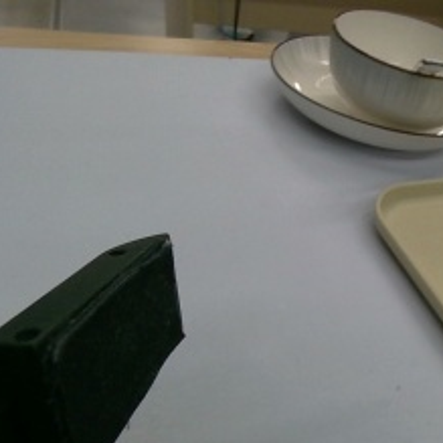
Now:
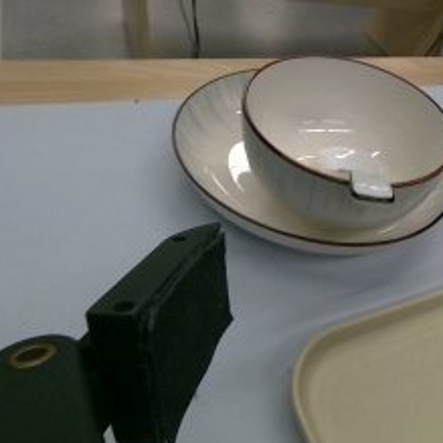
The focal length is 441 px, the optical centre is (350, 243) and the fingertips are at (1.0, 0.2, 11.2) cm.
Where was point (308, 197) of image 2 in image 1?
[382, 90]
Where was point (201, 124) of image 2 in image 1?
[293, 59]
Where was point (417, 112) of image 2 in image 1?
out of view
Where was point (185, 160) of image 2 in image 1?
[285, 78]
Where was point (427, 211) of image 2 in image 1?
out of view
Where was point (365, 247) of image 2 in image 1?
[423, 138]
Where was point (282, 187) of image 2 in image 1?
[362, 86]
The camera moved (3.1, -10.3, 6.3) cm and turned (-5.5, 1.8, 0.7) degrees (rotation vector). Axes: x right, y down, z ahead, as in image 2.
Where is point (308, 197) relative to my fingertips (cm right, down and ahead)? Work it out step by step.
Same point in image 1: (382, 90)
Lens distortion: small
With the camera's turn undone = (382, 90) rotated by (5.5, -1.8, -0.7) degrees = (367, 41)
Disparity in y = 41 - 197 = -156 px
Pixels from centre = 41 - 243 = -202 px
Depth = (focal length * move down - pixels from centre * move ahead) / disparity = (441 * (-10.3) - (-202) * 6.3) / (-156) = (-4542.3 - (-1272.6)) / (-156) = -3269.7 / (-156) = 21.0 cm
Right of the camera = (x - centre x) * depth / focal length = (308 - 350) * 21.0 / 441 = -2.0 cm
Down from the camera = (y - centre y) * depth / focal length = (197 - 243) * 21.0 / 441 = -2.2 cm
From the fingertips = (right, down, depth) - fingertips = (-2.0, -2.2, 21.0) - (1.0, 0.2, 11.2) = (-3.0, -2.4, 9.8) cm
If I closed now, would that point be between the fingertips? no
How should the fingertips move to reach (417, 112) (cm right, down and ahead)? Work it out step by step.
Same point in image 1: out of view, so can't triangulate
Estimated depth: about 26.2 cm
Right of the camera = (x - centre x) * depth / focal length = (417 - 350) * 26.2 / 441 = 4.0 cm
Down from the camera = (y - centre y) * depth / focal length = (112 - 243) * 26.2 / 441 = -7.8 cm
From the fingertips = (right, down, depth) - fingertips = (4.0, -7.8, 26.2) - (1.0, 0.2, 11.2) = (3.0, -8.0, 15.0) cm
If I closed now, would that point be between the fingertips? no
